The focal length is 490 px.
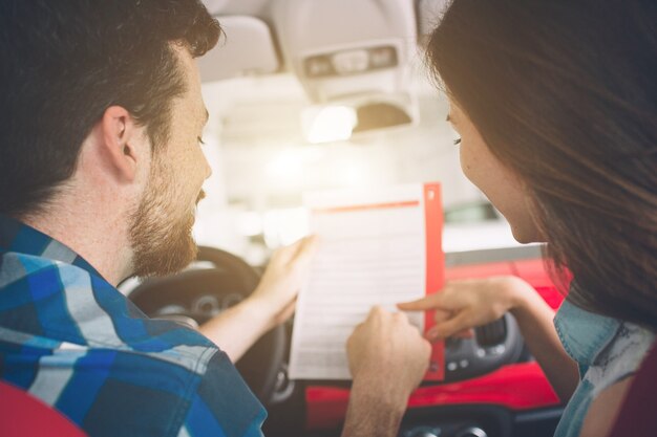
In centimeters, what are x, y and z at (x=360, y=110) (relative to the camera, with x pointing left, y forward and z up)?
(-11, 166, 37)

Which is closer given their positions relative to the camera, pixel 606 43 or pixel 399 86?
pixel 606 43

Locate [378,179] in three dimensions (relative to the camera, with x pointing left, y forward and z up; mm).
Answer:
(-727, 7152, 566)

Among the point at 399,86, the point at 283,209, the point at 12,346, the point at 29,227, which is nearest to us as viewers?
the point at 12,346

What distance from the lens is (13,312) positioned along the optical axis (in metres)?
0.45

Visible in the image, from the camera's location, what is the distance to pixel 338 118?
5.57 ft

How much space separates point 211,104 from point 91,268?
8.25 ft

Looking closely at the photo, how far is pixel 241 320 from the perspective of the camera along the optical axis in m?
0.98

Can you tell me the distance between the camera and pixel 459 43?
0.58 m

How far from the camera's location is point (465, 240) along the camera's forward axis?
1777 mm

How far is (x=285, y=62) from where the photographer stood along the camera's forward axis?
1.43 metres

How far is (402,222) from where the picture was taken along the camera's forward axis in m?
0.92

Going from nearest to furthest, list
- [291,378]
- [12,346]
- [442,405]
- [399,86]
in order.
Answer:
1. [12,346]
2. [291,378]
3. [442,405]
4. [399,86]

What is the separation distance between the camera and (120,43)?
2.08 ft

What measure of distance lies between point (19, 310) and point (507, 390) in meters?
0.96

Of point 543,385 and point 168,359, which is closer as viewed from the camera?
point 168,359

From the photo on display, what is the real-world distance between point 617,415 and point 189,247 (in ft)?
1.95

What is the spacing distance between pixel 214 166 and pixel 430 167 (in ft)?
14.1

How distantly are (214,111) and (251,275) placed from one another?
230 cm

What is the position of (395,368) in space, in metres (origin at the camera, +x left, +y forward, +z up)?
(-0.11, 0.79, -0.24)

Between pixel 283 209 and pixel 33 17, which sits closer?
pixel 33 17

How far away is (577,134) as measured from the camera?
500mm

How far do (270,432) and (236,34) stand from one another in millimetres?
975
